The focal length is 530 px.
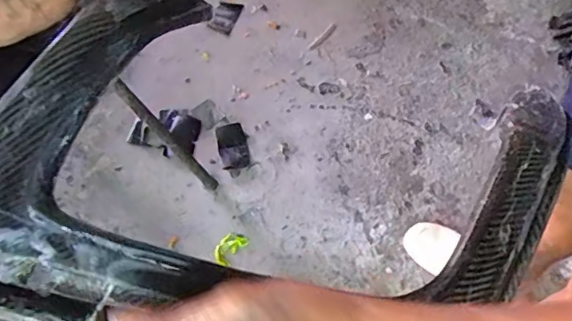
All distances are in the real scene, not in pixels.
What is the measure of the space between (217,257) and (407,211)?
1.473 feet

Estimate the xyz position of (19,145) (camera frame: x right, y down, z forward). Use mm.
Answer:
(-169, -9, 335)

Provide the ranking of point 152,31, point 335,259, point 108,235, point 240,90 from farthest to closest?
point 240,90 > point 335,259 > point 152,31 > point 108,235

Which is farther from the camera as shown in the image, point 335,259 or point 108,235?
point 335,259

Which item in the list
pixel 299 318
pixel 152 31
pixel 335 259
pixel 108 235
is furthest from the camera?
pixel 335 259

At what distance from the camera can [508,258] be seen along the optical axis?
389 mm

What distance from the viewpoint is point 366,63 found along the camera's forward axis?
139.5 cm

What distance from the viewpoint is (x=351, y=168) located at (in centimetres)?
127.1

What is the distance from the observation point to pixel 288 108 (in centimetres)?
134.1

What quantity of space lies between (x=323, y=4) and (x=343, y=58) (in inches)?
7.22

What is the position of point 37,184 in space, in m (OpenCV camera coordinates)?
(-0.159, 0.015, 0.337)

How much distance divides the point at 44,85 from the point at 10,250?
10.6 centimetres

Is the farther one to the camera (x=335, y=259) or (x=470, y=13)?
(x=470, y=13)

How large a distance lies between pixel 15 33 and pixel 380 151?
99.9 centimetres

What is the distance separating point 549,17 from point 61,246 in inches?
59.47

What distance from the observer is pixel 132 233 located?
1196 mm

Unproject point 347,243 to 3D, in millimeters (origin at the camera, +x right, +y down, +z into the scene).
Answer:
(139, 189, 1194)

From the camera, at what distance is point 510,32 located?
4.763ft

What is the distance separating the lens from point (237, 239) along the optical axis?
3.908ft

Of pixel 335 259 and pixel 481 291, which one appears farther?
pixel 335 259

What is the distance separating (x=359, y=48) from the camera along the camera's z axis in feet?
4.64

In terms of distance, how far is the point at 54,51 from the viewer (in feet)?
1.13

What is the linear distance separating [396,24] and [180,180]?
0.72m
